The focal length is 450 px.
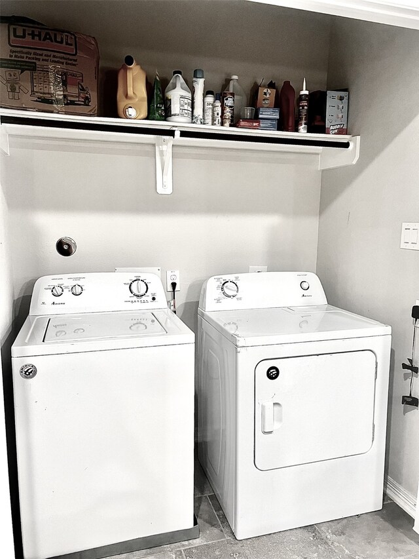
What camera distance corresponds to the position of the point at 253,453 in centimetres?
181

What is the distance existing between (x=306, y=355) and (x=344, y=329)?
0.66ft

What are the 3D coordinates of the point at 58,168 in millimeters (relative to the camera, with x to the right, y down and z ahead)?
(-748, -552, 2256)

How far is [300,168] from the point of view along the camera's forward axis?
2625 mm

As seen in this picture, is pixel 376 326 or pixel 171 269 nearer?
pixel 376 326

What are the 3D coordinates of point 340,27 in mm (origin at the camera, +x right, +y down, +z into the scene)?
(705, -1357, 2455)

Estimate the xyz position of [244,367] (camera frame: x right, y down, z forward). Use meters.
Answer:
(0.13, 0.34, 1.75)

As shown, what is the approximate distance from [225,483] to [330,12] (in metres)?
1.84

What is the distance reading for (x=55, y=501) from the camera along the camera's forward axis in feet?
5.44

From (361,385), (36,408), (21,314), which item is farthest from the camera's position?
(21,314)

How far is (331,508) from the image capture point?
195cm

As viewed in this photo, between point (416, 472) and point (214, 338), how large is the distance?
3.43 ft

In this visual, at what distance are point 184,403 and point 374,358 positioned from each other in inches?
32.7

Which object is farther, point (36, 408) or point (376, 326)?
point (376, 326)

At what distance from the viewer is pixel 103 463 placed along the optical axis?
1.68 m

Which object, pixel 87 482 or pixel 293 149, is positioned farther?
pixel 293 149

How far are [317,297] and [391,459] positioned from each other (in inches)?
33.8

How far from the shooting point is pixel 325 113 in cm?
237

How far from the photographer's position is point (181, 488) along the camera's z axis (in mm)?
1797

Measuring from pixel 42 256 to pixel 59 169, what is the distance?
442mm

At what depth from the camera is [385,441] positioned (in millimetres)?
2131

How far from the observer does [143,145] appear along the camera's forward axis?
2359 millimetres

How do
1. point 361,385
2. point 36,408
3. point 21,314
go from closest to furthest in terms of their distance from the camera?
point 36,408
point 361,385
point 21,314
